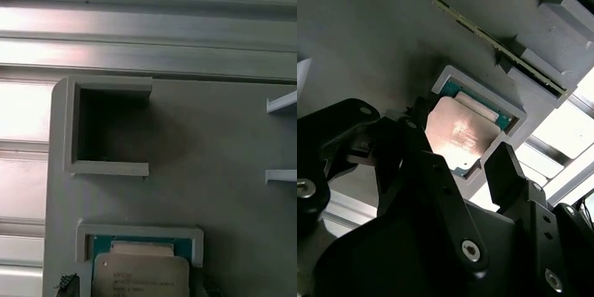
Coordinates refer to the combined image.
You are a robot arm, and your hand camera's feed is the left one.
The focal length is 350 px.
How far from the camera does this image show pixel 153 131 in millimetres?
172

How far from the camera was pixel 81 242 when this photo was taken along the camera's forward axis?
0.154 meters

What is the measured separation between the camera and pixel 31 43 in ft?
0.577

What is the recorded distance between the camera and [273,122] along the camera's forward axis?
0.177 metres

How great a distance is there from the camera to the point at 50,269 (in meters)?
0.164

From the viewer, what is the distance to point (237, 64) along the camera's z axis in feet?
0.600

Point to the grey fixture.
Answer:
(248, 217)

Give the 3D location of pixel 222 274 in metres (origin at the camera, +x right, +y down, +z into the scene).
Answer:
(0.036, 0.062, 0.171)

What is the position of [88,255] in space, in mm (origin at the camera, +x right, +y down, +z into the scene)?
(-27, 49, 156)

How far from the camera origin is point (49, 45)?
0.177 m

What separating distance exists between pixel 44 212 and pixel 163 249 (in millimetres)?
63

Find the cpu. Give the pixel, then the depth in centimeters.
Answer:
(139, 291), 15.2 centimeters

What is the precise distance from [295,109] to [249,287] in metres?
0.088

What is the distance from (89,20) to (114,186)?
0.088m

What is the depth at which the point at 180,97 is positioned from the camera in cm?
17.4

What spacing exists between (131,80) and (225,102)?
0.061 m
